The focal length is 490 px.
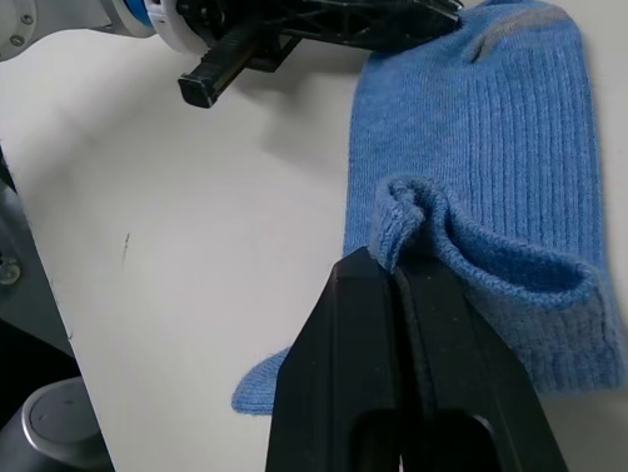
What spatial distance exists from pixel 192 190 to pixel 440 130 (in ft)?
0.383

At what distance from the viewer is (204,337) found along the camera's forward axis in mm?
182

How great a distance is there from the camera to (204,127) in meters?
0.241

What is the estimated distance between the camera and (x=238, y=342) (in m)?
0.172

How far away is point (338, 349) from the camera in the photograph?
6.5 centimetres

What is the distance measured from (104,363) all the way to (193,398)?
0.173ft

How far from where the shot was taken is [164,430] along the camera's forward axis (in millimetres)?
172

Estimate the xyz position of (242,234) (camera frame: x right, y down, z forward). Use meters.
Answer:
(-0.028, -0.001, 0.195)

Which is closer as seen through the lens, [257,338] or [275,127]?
[257,338]

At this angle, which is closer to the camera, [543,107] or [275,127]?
[543,107]

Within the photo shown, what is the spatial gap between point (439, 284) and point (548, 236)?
0.228ft

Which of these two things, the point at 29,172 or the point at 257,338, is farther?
the point at 29,172

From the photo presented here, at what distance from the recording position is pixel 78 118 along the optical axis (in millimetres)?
321

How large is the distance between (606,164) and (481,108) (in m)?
0.043

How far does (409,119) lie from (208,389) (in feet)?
0.379

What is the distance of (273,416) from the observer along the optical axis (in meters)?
0.064

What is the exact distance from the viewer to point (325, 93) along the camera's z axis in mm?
208

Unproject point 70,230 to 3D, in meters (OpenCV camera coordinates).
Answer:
(-0.127, -0.003, 0.262)

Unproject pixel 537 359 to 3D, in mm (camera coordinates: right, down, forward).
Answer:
(45, 25, 98)

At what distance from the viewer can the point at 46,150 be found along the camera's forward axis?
320mm

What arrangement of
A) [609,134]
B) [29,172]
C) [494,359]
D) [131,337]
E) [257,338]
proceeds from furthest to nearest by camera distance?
[29,172], [131,337], [257,338], [609,134], [494,359]

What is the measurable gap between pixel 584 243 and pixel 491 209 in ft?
0.086

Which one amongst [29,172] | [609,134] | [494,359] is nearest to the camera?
[494,359]
